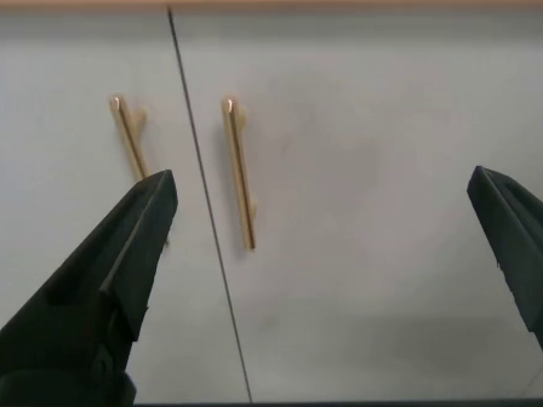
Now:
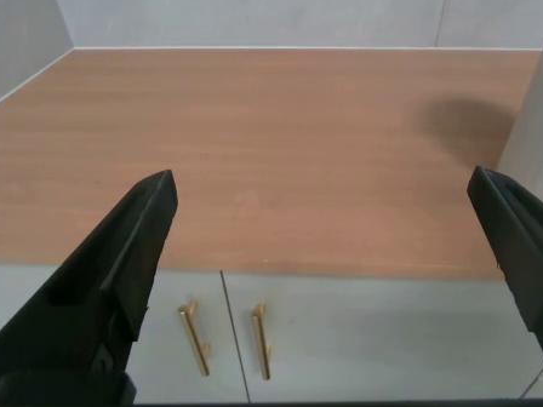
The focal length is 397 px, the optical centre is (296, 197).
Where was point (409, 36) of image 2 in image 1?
out of view
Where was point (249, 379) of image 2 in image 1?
[227, 275]
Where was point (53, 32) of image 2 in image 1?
out of view
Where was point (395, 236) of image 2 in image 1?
out of view
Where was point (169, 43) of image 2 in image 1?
out of view
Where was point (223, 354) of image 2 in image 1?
[187, 219]
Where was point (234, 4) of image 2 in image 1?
out of view
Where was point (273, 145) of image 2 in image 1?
out of view
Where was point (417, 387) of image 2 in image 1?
[461, 287]
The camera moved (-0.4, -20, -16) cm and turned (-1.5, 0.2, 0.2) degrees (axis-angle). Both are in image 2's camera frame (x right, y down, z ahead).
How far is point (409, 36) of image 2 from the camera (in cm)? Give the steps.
In image 1: out of view, so can't triangulate
Estimated depth ≈ 83.8 cm
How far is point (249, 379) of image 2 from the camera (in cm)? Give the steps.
In image 1: (227, 275)
Lens distortion: small
With the camera's turn undone = (227, 275) rotated by (1.5, -0.2, -0.2) degrees = (226, 265)
Parallax in y = 265 − 379 = -114 px
Pixels from centre = 265 − 197 = 68 px
Depth = (focal length × move down − pixels from centre × move ahead) / parallax = (397 × (-20) − 68 × (-16)) / (-114) = (-7940 − (-1088)) / (-114) = -6852 / (-114) = 60.1 cm
